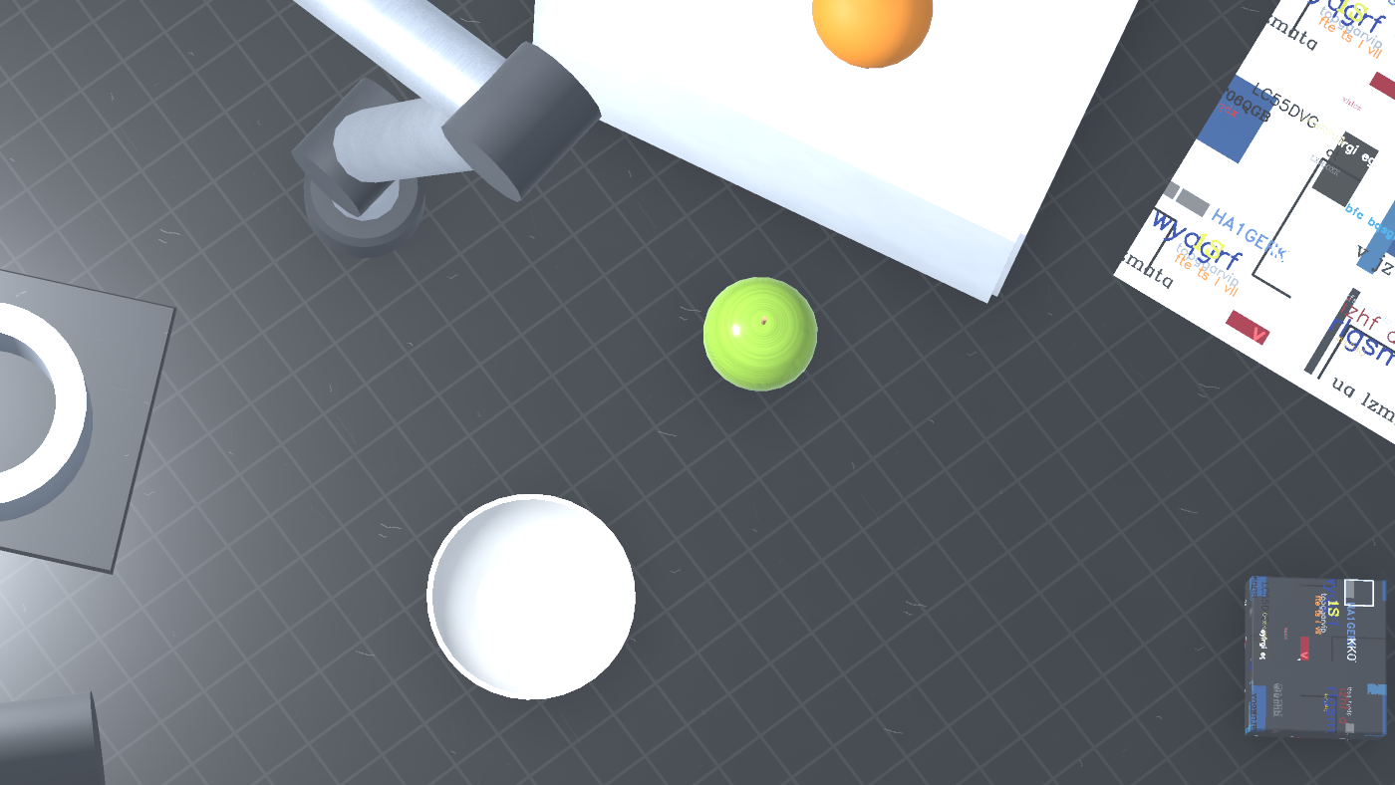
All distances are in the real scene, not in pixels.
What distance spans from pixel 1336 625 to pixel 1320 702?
0.046 metres

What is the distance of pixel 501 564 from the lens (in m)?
2.870

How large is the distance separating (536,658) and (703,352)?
0.204 metres

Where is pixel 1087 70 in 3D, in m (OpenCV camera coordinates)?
(0.216, -0.179, 2.794)

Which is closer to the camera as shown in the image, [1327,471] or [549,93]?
[549,93]

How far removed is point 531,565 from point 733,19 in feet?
1.102

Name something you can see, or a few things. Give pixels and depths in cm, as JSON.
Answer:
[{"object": "bowl", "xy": [531, 597], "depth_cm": 286.7}]

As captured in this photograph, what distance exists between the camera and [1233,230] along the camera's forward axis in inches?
115.52

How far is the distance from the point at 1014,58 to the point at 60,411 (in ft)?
1.901

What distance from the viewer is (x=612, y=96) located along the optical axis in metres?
2.869

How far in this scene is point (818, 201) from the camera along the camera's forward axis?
2.879 metres

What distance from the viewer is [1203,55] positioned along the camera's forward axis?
295.6 centimetres

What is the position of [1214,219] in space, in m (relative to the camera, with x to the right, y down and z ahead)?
(0.301, -0.101, 2.935)

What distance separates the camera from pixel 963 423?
114.30 inches

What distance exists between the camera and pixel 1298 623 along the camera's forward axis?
2.860 metres

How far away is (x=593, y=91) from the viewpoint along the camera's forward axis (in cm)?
287.7

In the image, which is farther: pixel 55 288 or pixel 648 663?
pixel 648 663

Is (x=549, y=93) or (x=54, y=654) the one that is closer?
(x=549, y=93)
